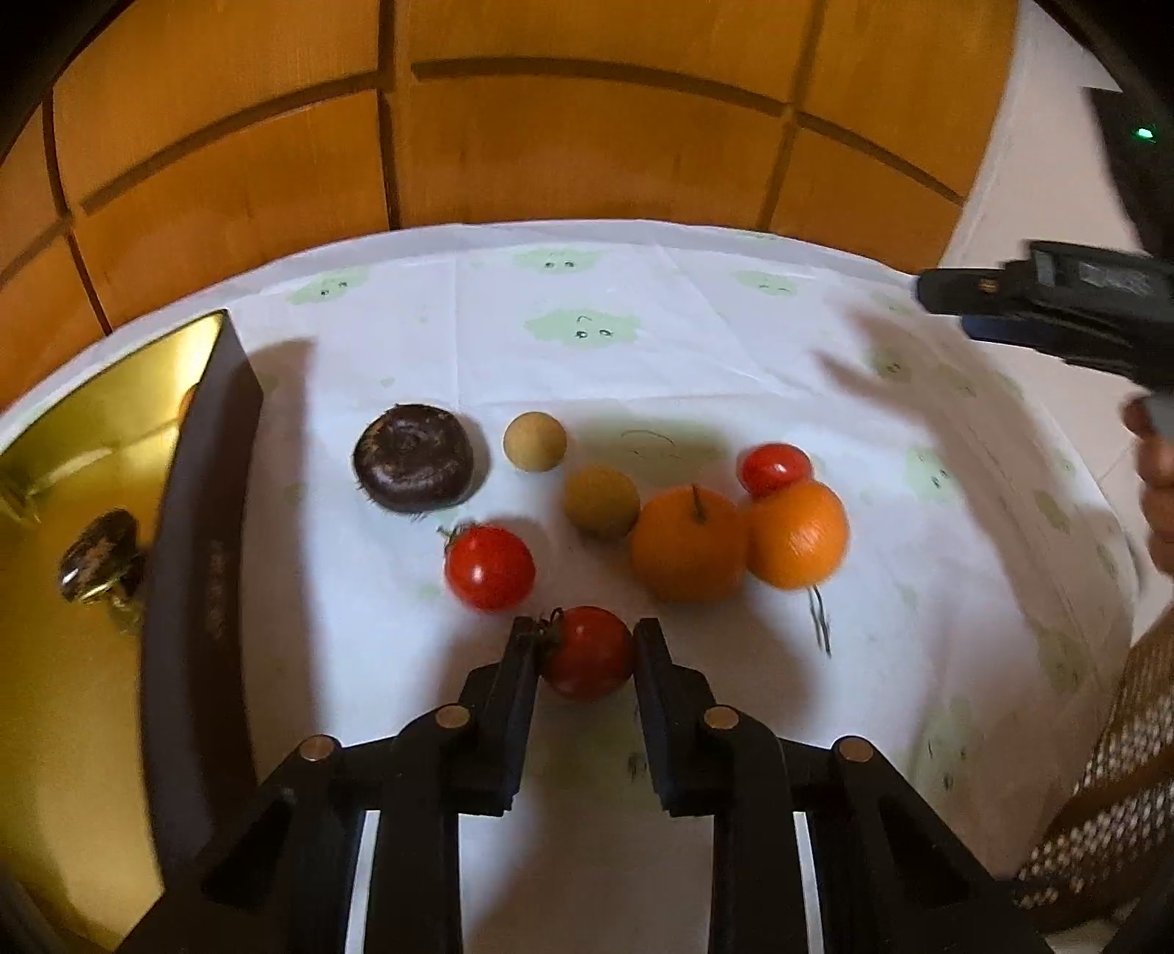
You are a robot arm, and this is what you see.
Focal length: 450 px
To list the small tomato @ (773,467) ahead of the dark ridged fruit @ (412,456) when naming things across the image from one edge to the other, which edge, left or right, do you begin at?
right

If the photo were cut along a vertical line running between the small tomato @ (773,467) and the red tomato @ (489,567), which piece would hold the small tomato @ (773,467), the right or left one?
right

